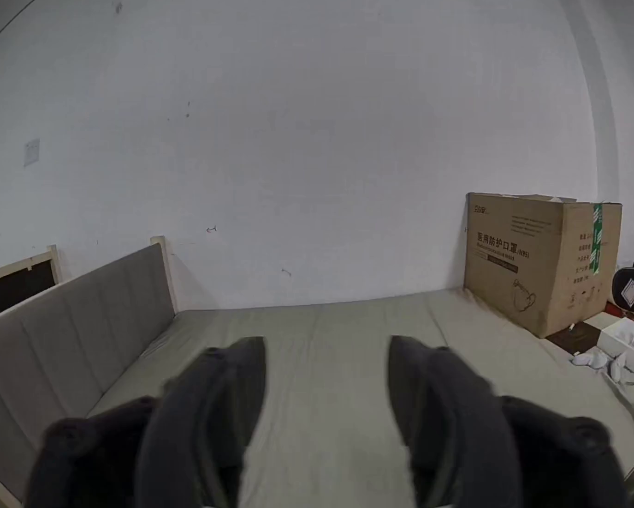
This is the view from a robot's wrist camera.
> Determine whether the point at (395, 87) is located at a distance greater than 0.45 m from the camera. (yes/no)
yes
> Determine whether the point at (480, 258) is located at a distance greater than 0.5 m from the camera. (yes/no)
yes
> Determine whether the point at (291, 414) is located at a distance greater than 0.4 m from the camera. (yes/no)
yes
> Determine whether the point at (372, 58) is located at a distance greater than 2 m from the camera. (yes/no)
no
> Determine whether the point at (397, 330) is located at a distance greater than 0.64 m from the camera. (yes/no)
yes
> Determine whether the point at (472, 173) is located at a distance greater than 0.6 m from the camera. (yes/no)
yes
